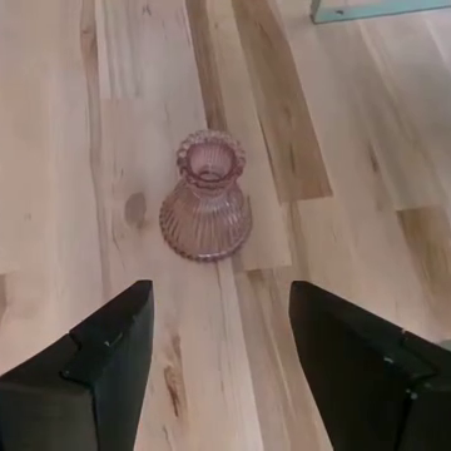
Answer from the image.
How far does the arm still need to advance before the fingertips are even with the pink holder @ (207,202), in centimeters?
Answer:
15.4
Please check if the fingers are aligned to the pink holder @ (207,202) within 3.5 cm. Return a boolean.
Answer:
True
